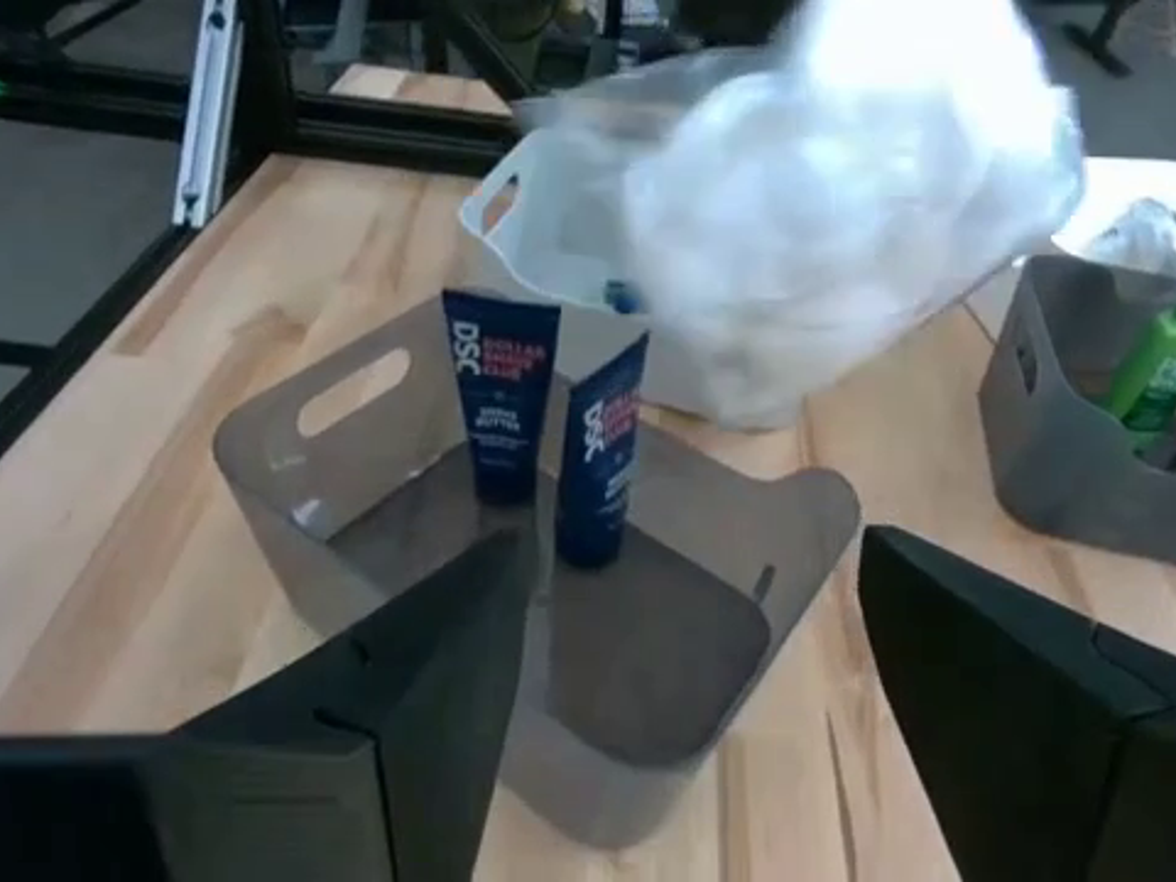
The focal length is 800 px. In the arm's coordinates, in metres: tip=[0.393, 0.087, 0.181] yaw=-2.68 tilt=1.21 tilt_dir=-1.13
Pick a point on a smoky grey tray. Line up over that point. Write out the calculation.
Smoky grey tray: pixel (657, 633)
Spot straight below the gripper: below the picture
Offset right in the picture ≈ 0.009 m
Offset up in the picture ≈ 0.119 m
Picture right, in the arm's axes = (cos(yaw), sin(yaw)) = (cos(-2.68), sin(-2.68)) = (-0.895, -0.445)
Picture up, in the arm's axes = (-sin(yaw), cos(yaw)) = (0.445, -0.895)
Move = offset right × picture right + offset up × picture up = 0.009 × (-0.895, -0.445) + 0.119 × (0.445, -0.895) = (0.045, -0.111) m
Target = tip + move = (0.393, 0.087) + (0.045, -0.111) = (0.438, -0.024) m
Distance to move = √(0.045² + (-0.111)²) = 0.120 m
Lined up already (within 0.02 m)? 0.120 ≥ 0.02, so no
